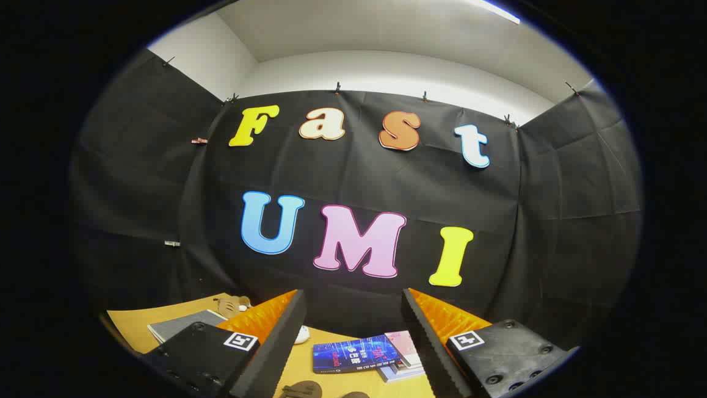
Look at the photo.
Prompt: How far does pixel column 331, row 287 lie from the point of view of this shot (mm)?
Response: 789

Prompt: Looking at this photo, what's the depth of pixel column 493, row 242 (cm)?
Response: 77.4

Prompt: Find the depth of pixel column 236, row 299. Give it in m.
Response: 0.698

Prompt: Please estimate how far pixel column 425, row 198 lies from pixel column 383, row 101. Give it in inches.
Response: 25.0

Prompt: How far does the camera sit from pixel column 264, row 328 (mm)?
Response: 76

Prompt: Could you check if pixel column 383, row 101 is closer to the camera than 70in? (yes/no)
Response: yes

